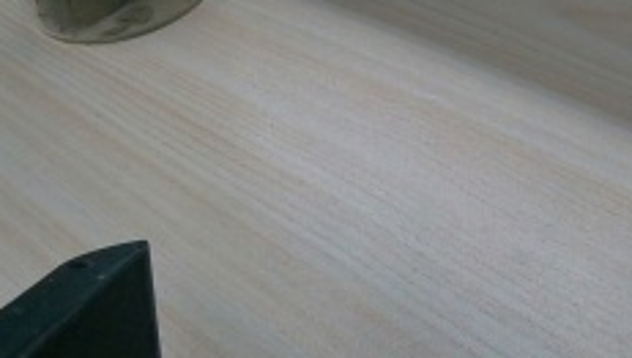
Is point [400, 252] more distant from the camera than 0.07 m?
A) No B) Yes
B)
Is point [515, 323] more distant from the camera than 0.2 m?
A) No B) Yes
A)
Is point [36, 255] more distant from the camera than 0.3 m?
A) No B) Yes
A)
